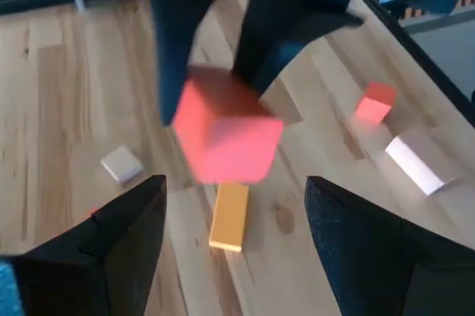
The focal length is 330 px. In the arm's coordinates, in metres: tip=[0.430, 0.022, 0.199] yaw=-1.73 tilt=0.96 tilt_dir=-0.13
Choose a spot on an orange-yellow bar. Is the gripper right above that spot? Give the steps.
Orange-yellow bar: at (229, 216)
Going straight down, the gripper lands at: (233, 297)
Gap right in the picture ~ -0.002 m
Gap up in the picture ~ 0.067 m
Picture right, in the arm's axes = (cos(yaw), sin(yaw)) = (cos(-1.73), sin(-1.73)) = (-0.159, -0.987)
Picture up, in the arm's axes = (-sin(yaw), cos(yaw)) = (0.987, -0.159)
Move = gap right * picture right + gap up * picture up = -0.002 * (-0.159, -0.987) + 0.067 * (0.987, -0.159) = (0.066, -0.009) m
Target = tip + move = (0.430, 0.022) + (0.066, -0.009) = (0.496, 0.013) m
Length of the move = sqrt(0.066**2 + (-0.009)**2) = 0.067 m
Lined up (within 0.02 m)? 0.067 >= 0.02, so no
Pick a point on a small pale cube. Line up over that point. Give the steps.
Small pale cube: at (122, 164)
Going straight down, the gripper lands at: (233, 297)
Gap right in the picture ~ -0.109 m
Gap up in the picture ~ 0.121 m
Picture right, in the arm's axes = (cos(yaw), sin(yaw)) = (cos(-1.73), sin(-1.73)) = (-0.159, -0.987)
Picture up, in the arm's axes = (-sin(yaw), cos(yaw)) = (0.987, -0.159)
Move = gap right * picture right + gap up * picture up = -0.109 * (-0.159, -0.987) + 0.121 * (0.987, -0.159) = (0.137, 0.088) m
Target = tip + move = (0.430, 0.022) + (0.137, 0.088) = (0.567, 0.110) m
Length of the move = sqrt(0.137**2 + 0.088**2) = 0.163 m
Already lined up (within 0.02 m)? 0.163 >= 0.02, so no
